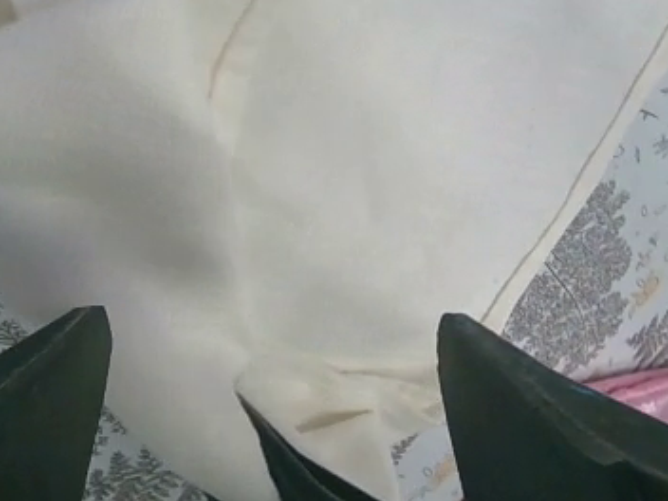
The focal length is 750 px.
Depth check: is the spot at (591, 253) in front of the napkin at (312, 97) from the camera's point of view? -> no
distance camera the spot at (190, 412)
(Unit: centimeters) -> Somewhere near 20.1 cm.
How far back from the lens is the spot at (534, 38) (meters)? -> Roughly 0.229 m.
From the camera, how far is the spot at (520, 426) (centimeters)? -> The depth is 10.2 cm.
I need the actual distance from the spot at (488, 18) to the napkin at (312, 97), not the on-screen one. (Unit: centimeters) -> approx 5.9 cm
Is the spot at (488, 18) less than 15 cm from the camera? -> no
